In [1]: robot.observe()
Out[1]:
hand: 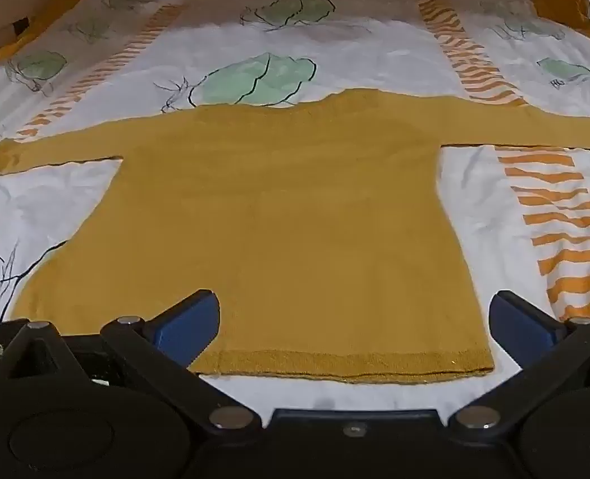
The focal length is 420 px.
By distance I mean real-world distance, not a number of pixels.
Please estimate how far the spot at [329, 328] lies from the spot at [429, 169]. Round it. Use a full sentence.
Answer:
In the real scene, the spot at [329, 328] and the spot at [429, 169] are separated by 23 cm, point to point.
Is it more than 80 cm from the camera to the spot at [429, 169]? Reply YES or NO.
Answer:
NO
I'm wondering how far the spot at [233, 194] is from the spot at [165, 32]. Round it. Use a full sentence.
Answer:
The distance separating the spot at [165, 32] and the spot at [233, 194] is roughly 86 cm.
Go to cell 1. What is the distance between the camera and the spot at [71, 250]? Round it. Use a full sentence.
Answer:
The image puts the spot at [71, 250] at a depth of 39 cm.
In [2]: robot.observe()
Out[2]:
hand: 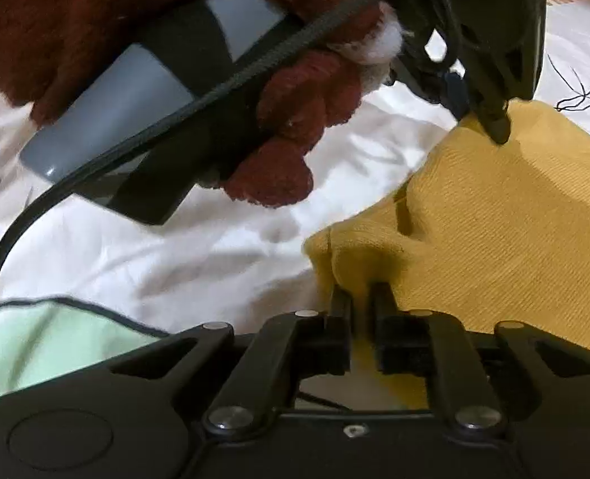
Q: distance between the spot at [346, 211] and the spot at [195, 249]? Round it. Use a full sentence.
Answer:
As the crow flies, the spot at [346, 211] to the spot at [195, 249] is 8 cm.
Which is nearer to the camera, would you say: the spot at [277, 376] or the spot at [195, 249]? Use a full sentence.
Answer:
Between the spot at [277, 376] and the spot at [195, 249], the lens is nearest to the spot at [277, 376].
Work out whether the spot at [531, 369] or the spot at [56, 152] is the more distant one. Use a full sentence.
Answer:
Checking the spot at [531, 369] against the spot at [56, 152], the farther from the camera turns out to be the spot at [56, 152].
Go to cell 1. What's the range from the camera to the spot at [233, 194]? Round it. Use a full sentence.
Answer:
The estimated depth of the spot at [233, 194] from the camera is 43 cm.
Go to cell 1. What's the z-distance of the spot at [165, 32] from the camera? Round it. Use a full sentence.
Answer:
The camera sees the spot at [165, 32] at a depth of 103 cm.
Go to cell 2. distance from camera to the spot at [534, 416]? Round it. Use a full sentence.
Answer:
By my estimate, the spot at [534, 416] is 5 cm from the camera.
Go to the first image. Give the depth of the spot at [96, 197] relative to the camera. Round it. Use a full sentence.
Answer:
Relative to the camera, the spot at [96, 197] sits at a depth of 47 cm.
